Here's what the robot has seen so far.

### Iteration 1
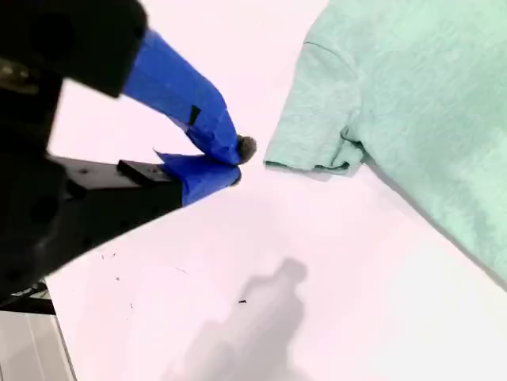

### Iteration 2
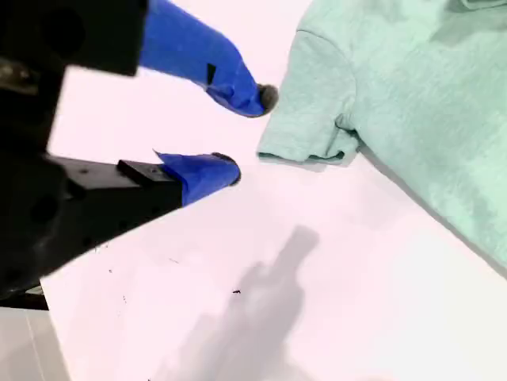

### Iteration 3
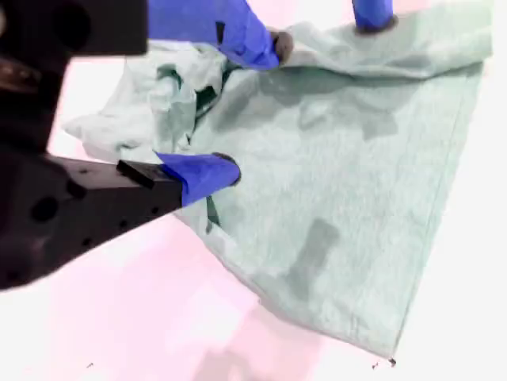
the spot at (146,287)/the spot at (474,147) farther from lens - The spot at (146,287)
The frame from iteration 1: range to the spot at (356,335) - 0.155 metres
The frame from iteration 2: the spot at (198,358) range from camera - 0.189 metres
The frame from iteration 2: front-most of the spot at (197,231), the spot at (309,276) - The spot at (309,276)
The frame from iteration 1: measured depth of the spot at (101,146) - 0.341 metres
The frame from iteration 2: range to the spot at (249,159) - 0.216 metres
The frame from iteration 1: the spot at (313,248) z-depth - 0.179 metres
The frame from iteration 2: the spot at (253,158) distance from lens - 0.214 metres
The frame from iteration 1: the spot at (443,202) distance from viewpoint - 0.143 metres
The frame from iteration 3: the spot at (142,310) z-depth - 0.204 metres
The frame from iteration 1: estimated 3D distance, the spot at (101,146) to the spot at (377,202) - 0.284 metres
